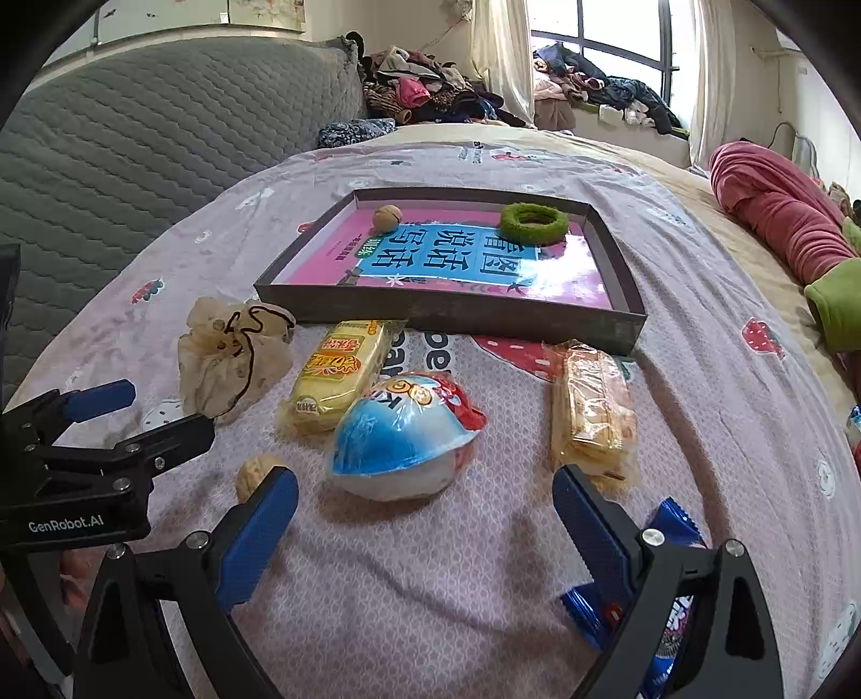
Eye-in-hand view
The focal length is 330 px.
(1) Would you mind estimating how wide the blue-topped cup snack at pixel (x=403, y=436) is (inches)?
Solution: 2.4
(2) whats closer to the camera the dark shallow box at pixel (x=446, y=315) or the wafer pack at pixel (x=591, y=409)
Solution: wafer pack
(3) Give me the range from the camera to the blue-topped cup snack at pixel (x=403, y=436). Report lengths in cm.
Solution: 11.3
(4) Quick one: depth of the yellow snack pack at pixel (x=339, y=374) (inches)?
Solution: 6.8
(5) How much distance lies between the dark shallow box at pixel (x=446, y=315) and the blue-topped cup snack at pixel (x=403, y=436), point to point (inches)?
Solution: 5.1
